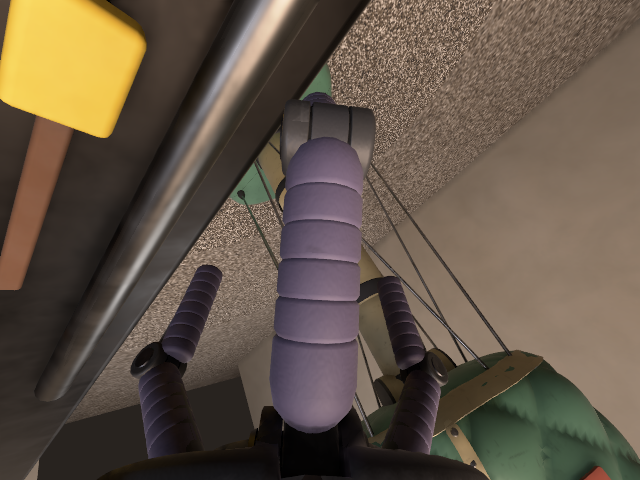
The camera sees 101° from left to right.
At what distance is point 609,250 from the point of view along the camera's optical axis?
4.710 feet

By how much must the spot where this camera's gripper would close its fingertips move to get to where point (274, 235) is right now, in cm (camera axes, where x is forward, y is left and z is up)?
(147.9, 27.2, 2.6)

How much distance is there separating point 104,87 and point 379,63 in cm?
116.8

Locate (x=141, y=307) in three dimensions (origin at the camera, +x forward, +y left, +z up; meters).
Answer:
(0.293, 0.199, -0.075)

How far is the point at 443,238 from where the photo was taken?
198.9 centimetres

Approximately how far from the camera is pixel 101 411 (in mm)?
2614

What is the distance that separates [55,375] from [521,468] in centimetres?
52.8

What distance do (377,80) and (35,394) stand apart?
50.77 inches

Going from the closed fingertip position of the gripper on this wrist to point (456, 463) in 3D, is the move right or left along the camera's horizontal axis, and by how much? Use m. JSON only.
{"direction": "right", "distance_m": 0.028}

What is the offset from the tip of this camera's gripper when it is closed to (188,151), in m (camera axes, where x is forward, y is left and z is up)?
(0.025, 0.071, 0.051)

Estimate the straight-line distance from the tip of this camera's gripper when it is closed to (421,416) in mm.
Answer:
85

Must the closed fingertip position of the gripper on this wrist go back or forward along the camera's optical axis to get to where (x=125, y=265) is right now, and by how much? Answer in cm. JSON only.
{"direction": "forward", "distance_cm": 7.2}

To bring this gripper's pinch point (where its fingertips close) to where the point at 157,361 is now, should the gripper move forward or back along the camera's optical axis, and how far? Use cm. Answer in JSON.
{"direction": "back", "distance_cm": 3.0}

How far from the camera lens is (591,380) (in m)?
1.401

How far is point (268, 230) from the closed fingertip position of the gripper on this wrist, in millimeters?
1449

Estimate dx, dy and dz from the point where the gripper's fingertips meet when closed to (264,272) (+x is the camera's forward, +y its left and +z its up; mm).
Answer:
(1767, 394, -236)

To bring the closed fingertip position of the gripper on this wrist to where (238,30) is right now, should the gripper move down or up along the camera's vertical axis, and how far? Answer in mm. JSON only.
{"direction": "up", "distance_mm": 99}

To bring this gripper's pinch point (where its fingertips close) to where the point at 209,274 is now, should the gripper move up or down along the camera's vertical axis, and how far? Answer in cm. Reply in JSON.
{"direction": "down", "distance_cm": 1.9}

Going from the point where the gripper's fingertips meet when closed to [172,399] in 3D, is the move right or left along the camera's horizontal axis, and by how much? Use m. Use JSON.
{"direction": "left", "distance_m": 0.042}

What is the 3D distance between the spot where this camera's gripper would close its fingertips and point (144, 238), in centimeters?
13.3
